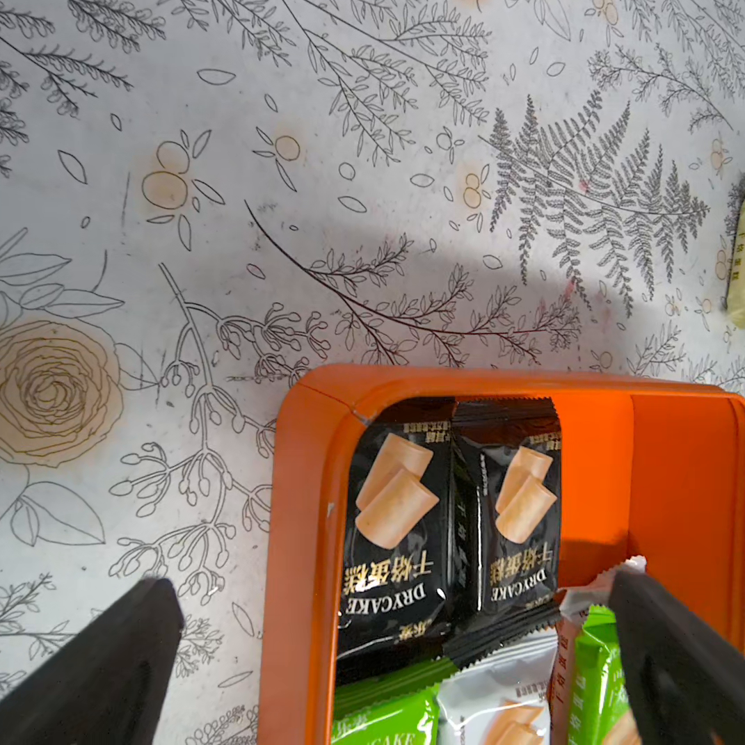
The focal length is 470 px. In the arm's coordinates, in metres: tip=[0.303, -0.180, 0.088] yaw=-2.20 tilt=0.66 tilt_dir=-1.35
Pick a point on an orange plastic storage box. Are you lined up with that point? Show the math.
Orange plastic storage box: at (657, 442)
Going straight down, the gripper lands at: (346, 555)
Error right in the picture ≈ 0.183 m
Error up in the picture ≈ -0.002 m
Picture right, in the arm's axes = (cos(yaw), sin(yaw)) = (cos(-2.20), sin(-2.20)) = (-0.589, -0.808)
Picture up, in the arm's axes = (-sin(yaw), cos(yaw)) = (0.808, -0.589)
Move = error right · picture right + error up · picture up = 0.183 · (-0.589, -0.808) + (-0.002) · (0.808, -0.589) = (-0.109, -0.147) m
New position = tip + move = (0.303, -0.180) + (-0.109, -0.147) = (0.194, -0.327) m
Distance to move = √((-0.109)² + (-0.147)²) = 0.183 m
Lined up (within 0.02 m)? 0.183 ≥ 0.02, so no
